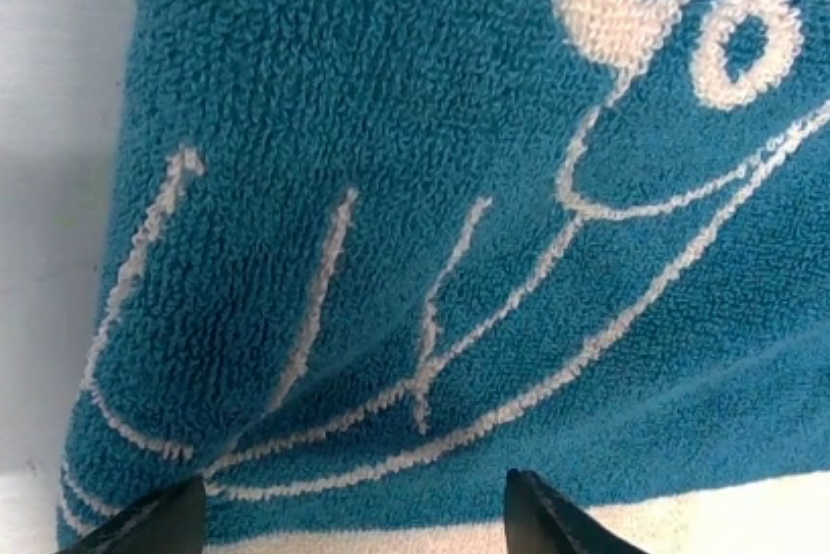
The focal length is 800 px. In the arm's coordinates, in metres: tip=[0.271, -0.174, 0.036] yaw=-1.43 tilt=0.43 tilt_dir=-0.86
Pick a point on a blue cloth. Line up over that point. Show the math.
Blue cloth: pixel (574, 300)
Where the gripper would land: (337, 442)
Error right in the picture ~ 0.048 m
Error up in the picture ~ 0.025 m
Picture right, in the arm's axes = (cos(yaw), sin(yaw)) = (cos(-1.43), sin(-1.43)) = (0.140, -0.990)
Picture up, in the arm's axes = (-sin(yaw), cos(yaw)) = (0.990, 0.140)
Move = error right * picture right + error up * picture up = 0.048 * (0.140, -0.990) + 0.025 * (0.990, 0.140) = (0.031, -0.044) m
New position = tip + move = (0.271, -0.174) + (0.031, -0.044) = (0.302, -0.218) m
Length of the move = sqrt(0.031**2 + (-0.044)**2) = 0.054 m
Lined up to begin with (within 0.02 m)? 0.054 >= 0.02, so no
